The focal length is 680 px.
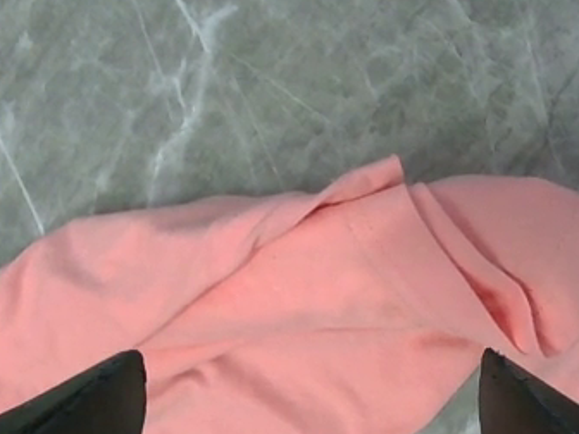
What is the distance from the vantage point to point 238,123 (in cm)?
31.7

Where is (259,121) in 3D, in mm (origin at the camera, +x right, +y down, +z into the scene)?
(-13, -43, 314)

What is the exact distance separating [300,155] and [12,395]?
0.597 feet

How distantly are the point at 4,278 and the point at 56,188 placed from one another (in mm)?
51

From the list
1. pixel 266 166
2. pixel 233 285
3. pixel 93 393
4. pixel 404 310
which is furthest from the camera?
pixel 266 166

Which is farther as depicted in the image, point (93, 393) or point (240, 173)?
point (240, 173)

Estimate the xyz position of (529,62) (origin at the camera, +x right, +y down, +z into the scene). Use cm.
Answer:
(9.9, -6.3, 28.0)

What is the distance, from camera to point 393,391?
293 millimetres

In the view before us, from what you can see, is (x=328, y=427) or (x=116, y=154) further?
(x=116, y=154)

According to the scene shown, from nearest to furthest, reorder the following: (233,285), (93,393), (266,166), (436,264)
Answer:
(93,393), (436,264), (233,285), (266,166)

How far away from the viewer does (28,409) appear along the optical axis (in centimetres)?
11.0

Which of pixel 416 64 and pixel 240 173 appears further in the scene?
pixel 240 173

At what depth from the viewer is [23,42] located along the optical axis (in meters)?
0.350

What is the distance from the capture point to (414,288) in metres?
0.235

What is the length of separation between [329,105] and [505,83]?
75mm

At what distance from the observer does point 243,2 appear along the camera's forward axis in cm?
31.6

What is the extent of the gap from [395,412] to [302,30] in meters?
0.174

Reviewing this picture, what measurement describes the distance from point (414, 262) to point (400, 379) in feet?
0.272

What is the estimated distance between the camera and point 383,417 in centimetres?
29.4

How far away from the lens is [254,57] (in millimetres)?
315

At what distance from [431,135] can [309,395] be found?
5.05 inches

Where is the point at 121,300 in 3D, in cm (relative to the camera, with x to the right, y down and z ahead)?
(-7.2, 3.6, 29.4)

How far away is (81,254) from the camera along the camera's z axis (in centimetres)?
31.1
